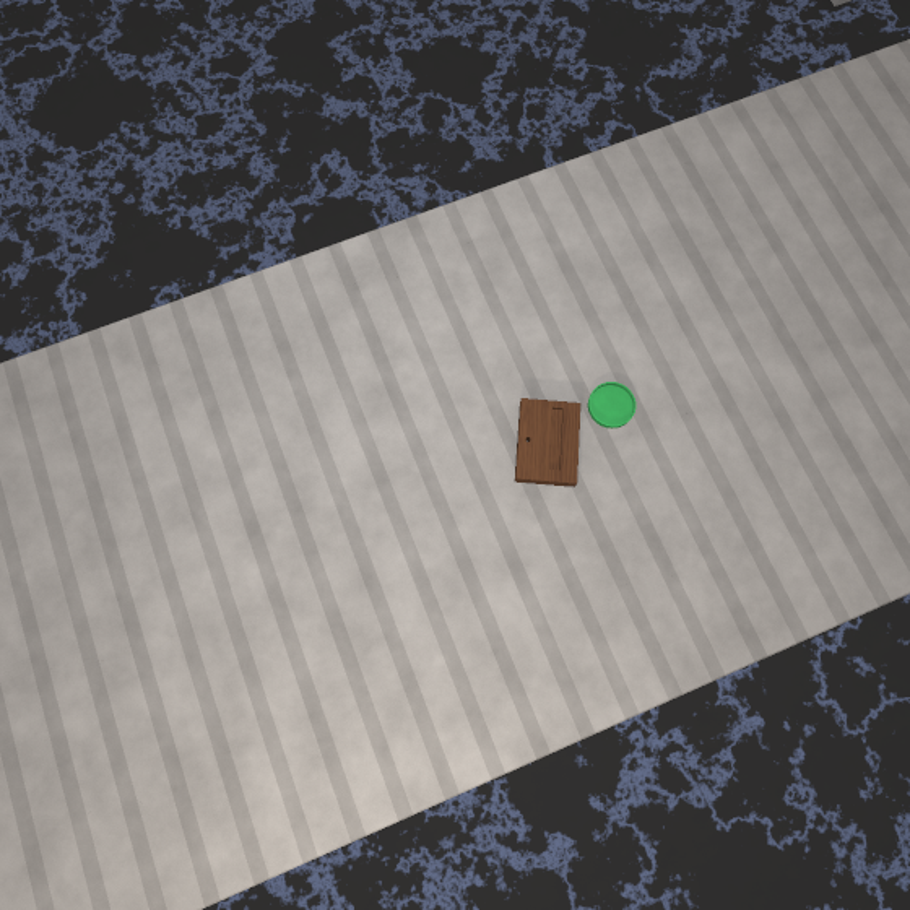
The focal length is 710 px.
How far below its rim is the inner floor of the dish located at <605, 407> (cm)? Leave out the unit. 0.7
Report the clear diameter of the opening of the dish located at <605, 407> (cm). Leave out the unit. 5.3
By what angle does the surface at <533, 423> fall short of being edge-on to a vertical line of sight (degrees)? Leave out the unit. 90
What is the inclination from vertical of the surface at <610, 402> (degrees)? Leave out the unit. 90
